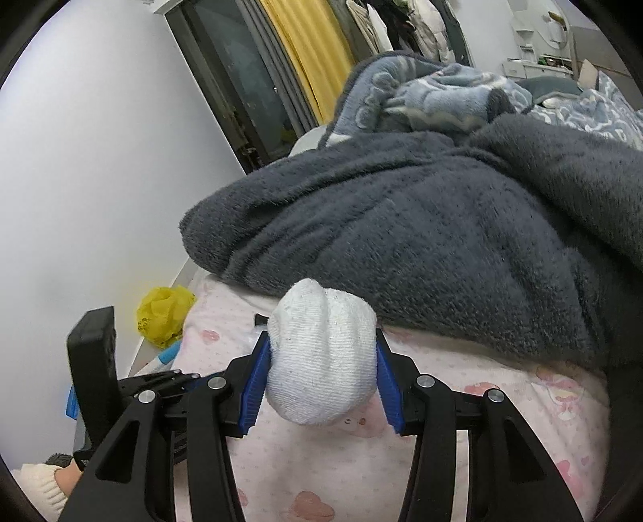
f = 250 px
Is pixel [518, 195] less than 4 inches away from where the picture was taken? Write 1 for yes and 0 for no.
0
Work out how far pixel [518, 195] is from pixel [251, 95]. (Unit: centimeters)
246 centimeters
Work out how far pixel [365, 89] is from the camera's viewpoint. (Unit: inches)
14 inches
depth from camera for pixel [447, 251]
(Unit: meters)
0.16 meters
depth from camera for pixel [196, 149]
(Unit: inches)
63 inches
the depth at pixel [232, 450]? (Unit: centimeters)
15 centimeters
